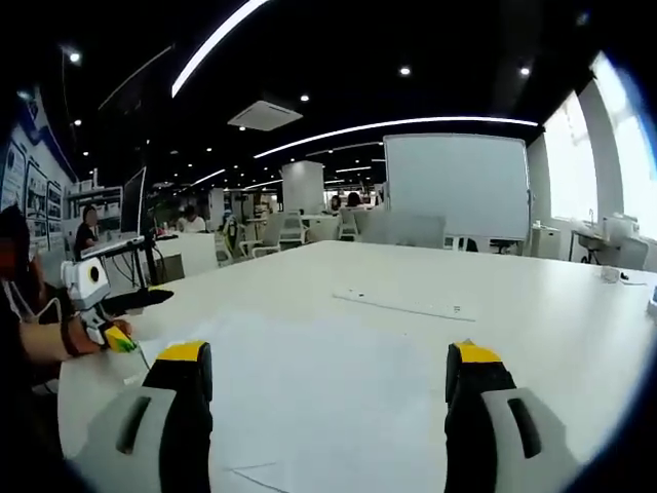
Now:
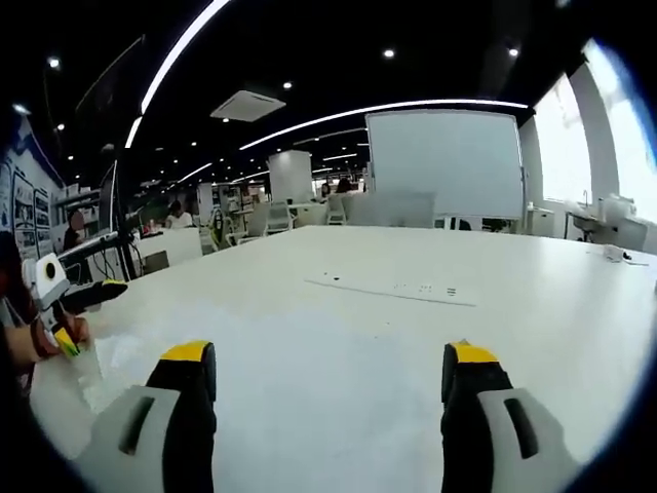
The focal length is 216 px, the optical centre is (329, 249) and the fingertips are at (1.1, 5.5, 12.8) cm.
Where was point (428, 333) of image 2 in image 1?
[434, 345]
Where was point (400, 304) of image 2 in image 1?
[410, 318]
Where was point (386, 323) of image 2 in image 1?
[397, 335]
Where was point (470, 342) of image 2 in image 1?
[474, 342]
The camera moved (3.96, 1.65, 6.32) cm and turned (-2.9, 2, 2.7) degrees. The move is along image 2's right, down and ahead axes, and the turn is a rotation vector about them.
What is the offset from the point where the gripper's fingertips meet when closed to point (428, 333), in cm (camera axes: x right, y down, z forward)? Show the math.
Same point in image 1: (434, 345)
Lens distortion: too large to triangulate
Depth by eye ≈ 20.9 cm
Right of the camera ≈ 11.0 cm
Down from the camera ≈ 9.3 cm
From the fingertips = (right, down, depth) - fingertips = (11.0, 9.3, 20.9) - (1.1, 5.5, 12.8) = (9.9, 3.8, 8.1) cm
If I closed now, would that point be between the fingertips? no
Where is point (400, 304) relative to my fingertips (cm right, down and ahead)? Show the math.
Same point in image 1: (410, 318)
Lens distortion: small
Corrected for the turn = (410, 318) rotated by (2.9, -2, -2.7) degrees = (403, 302)
Shift in x = 403 - 400 = 3 px, too small to triangulate
Depth by eye ≈ 28.1 cm
Right of the camera ≈ 9.9 cm
Down from the camera ≈ 7.6 cm
From the fingertips = (right, down, depth) - fingertips = (9.9, 7.6, 28.1) - (1.1, 5.5, 12.8) = (8.8, 2.1, 15.3) cm
If I closed now, would that point be between the fingertips? no
